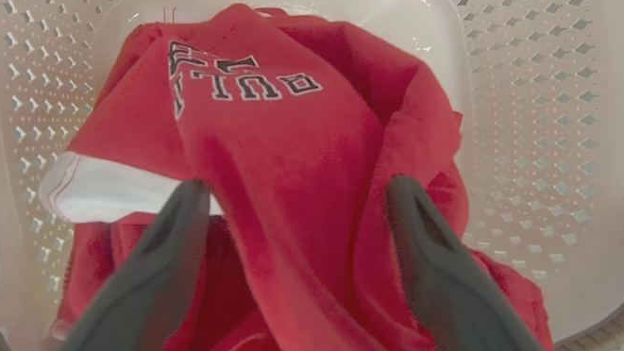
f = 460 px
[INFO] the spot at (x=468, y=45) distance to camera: 9.6 in
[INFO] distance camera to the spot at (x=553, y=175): 8.5 in
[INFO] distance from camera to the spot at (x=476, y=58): 9.5 in
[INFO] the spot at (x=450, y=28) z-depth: 9.8 in
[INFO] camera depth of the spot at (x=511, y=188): 9.1 in
